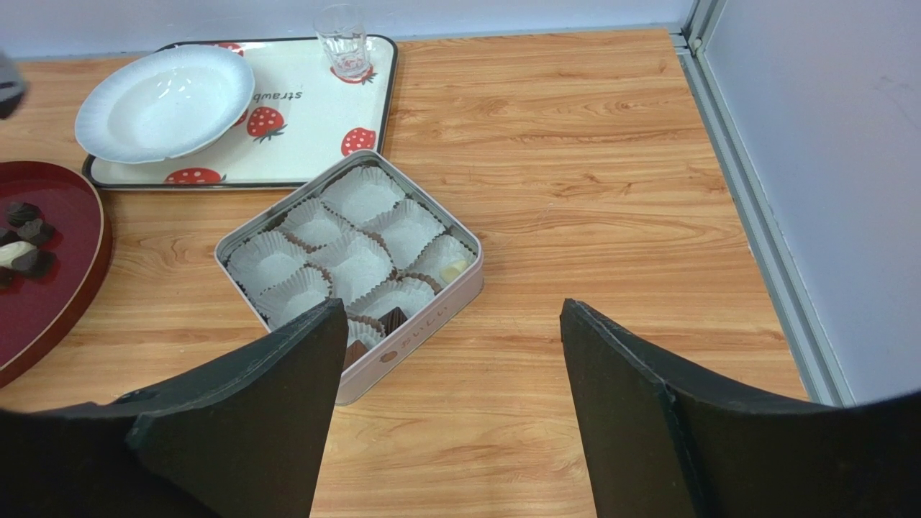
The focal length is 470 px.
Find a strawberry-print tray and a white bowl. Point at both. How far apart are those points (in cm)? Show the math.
Strawberry-print tray: at (314, 117), depth ≈ 57.9 cm
White bowl: at (164, 106), depth ≈ 58.5 cm
Offset across the image ≈ 19.5 cm
Depth offset = 58.5 − 57.9 = 0.6 cm
Total distance = √(offset across the image² + depth offset²) = √(19.5² + 0.6²) = 19.5 cm
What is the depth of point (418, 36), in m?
0.667
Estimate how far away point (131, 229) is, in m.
0.507
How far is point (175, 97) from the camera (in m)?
0.590
